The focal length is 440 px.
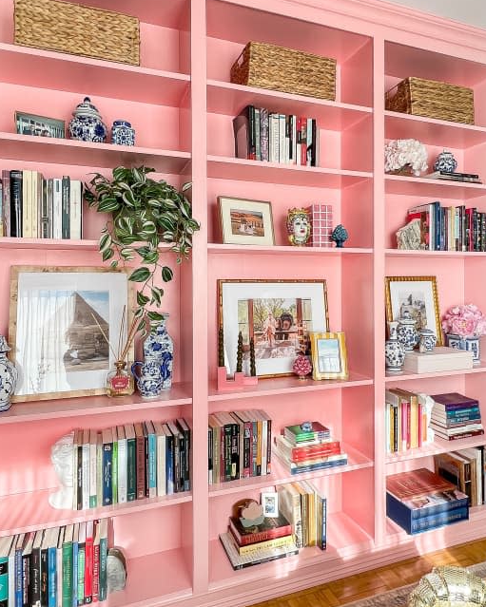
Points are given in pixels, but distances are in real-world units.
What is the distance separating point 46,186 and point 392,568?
2.24m

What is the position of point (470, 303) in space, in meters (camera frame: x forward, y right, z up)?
(2.57, 1.34, 0.00)

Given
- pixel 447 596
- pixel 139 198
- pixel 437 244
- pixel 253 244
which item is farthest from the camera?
pixel 437 244

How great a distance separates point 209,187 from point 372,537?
71.4 inches

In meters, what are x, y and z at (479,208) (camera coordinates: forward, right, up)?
(2.51, 1.36, 0.54)

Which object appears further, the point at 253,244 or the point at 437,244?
the point at 437,244

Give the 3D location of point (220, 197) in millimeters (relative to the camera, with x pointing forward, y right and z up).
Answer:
(1982, -100, 475)

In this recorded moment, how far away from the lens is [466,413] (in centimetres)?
234

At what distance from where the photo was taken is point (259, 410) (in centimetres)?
208

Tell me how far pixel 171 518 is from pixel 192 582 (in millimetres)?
302

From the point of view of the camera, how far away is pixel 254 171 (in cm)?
197

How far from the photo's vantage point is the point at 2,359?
1.60 meters

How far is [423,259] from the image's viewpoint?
2493 mm

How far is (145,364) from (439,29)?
82.8 inches

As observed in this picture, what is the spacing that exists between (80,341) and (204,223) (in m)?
0.70

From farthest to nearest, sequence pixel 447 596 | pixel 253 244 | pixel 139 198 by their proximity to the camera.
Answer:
pixel 253 244, pixel 139 198, pixel 447 596

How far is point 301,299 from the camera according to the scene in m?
2.19

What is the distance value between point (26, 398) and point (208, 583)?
41.2 inches

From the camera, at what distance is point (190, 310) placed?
1803 millimetres

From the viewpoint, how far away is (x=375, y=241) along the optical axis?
80.3 inches

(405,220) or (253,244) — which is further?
(405,220)

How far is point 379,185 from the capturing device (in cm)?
206

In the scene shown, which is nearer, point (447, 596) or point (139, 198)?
point (447, 596)
